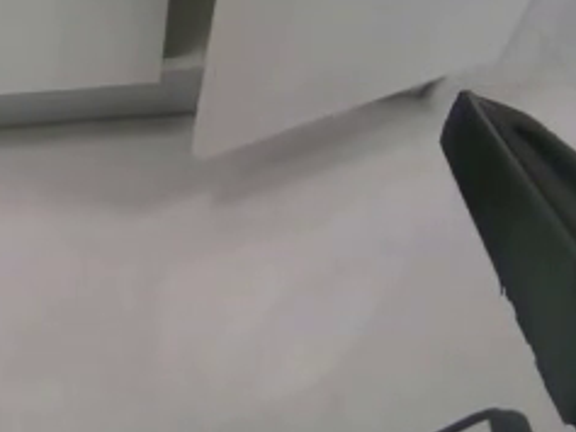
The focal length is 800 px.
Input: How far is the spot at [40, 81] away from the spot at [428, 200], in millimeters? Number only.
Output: 475
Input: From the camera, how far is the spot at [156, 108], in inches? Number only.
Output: 37.9
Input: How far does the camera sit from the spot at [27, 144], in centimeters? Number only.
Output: 90.6
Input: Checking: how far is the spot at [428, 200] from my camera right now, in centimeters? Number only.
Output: 100.1
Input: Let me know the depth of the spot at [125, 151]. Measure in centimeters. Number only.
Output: 93.2
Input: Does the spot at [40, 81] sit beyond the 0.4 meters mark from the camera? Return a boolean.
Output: true
